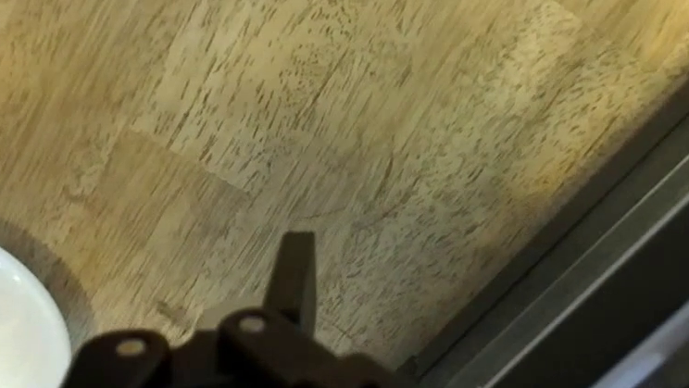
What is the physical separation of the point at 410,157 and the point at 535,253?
7.5 centimetres

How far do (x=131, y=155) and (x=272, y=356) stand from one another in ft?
0.789

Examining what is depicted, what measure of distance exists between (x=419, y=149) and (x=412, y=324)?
10.3 centimetres

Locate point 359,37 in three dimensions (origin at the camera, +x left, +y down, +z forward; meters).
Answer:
(-0.007, -0.070, 0.301)

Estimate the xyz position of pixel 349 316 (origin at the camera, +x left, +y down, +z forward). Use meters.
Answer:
(-0.003, 0.066, 0.368)

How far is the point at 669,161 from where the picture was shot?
0.919 ft

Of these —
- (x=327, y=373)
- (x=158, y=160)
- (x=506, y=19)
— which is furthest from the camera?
(x=158, y=160)

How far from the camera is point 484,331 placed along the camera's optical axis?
326 mm

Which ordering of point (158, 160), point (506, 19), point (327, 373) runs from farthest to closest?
1. point (158, 160)
2. point (506, 19)
3. point (327, 373)

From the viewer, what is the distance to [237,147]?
32.5cm

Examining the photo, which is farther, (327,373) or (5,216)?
(5,216)

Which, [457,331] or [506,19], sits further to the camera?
[457,331]

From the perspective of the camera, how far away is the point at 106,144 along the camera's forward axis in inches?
12.75

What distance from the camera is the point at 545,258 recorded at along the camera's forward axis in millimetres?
320

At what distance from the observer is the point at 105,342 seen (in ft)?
0.360

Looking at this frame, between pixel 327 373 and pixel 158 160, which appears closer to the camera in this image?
pixel 327 373

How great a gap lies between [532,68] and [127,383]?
252 mm

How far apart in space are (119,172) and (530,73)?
19.9 centimetres

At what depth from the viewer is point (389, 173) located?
0.331m

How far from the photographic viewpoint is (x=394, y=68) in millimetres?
307

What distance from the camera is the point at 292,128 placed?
1.051ft

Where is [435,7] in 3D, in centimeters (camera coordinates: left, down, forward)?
(-4.0, -8.2, 29.5)

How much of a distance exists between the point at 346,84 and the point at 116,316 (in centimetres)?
17.6
